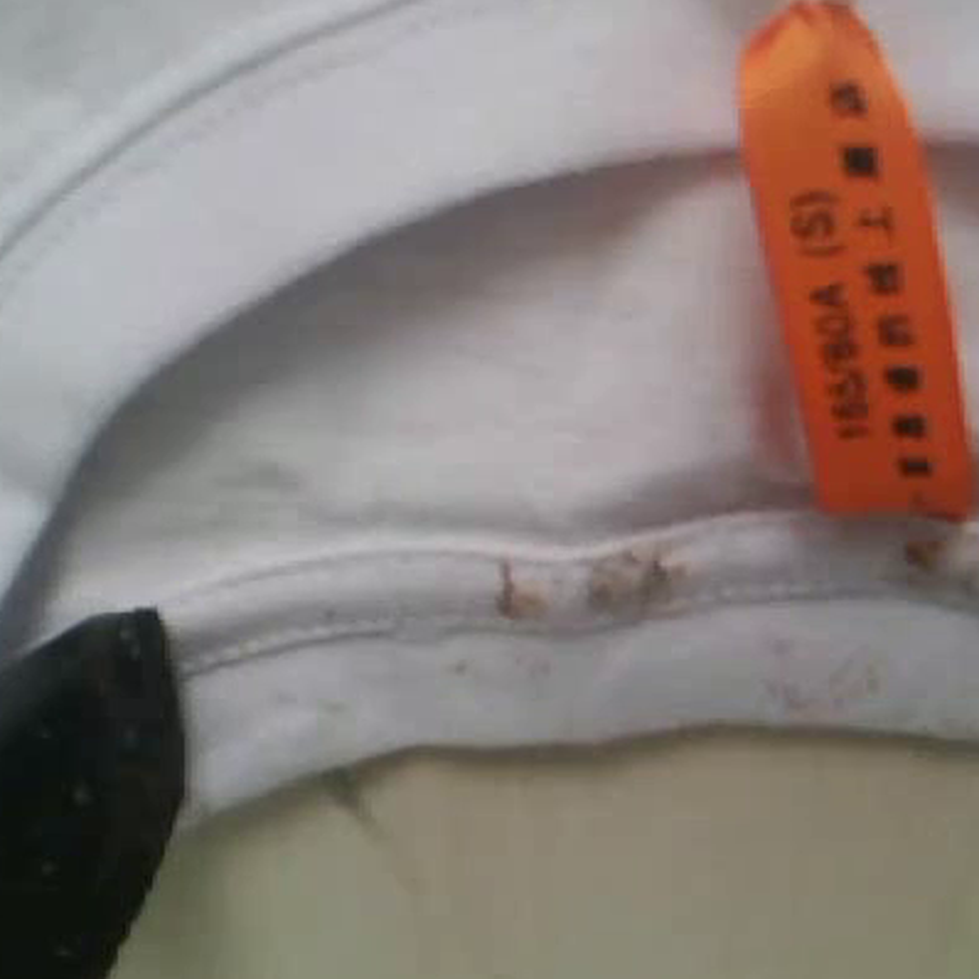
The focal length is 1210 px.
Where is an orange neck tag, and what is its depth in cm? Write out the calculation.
Position in the image: (832, 146)
Edge pixels: (773, 281), (939, 246)
Size in pixels = sqrt((939 - 773)^2 + (281 - 246)^2) = 170 px
Real size ≈ 1.3 cm
Distance from the camera = focal length * real size / size in pixels = 1210 * 1.3 / 170 = 9.3 cm
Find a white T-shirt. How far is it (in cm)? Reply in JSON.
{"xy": [306, 298], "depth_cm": 9.9}
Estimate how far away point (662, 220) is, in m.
0.100
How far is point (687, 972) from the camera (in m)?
0.127
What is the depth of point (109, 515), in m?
0.105
